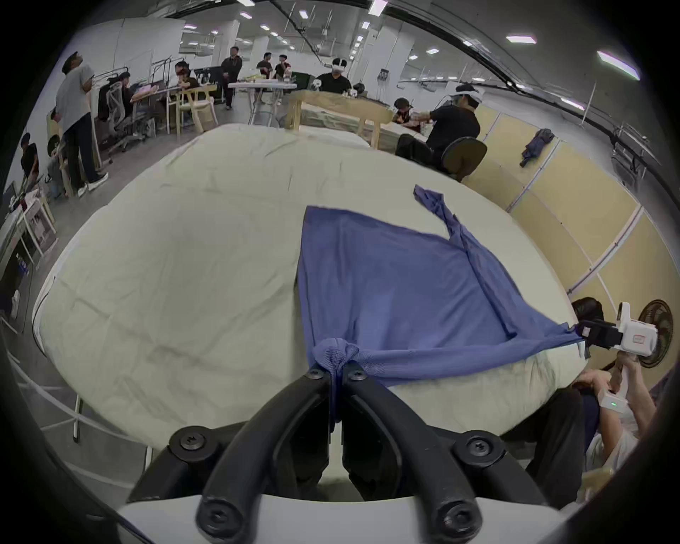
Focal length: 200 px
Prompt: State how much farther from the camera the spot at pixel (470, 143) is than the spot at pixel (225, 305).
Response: 86.9 centimetres

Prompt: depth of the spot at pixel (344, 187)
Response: 50.8 centimetres

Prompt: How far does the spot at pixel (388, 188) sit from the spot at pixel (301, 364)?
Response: 55.2 centimetres

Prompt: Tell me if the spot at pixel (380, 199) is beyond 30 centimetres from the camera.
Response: yep

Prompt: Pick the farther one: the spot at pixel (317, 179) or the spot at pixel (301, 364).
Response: the spot at pixel (317, 179)

